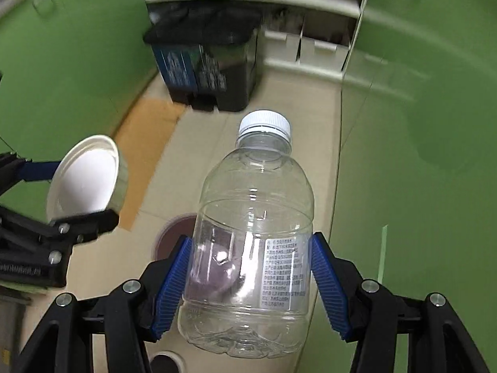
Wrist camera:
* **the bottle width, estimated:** 5.7 centimetres
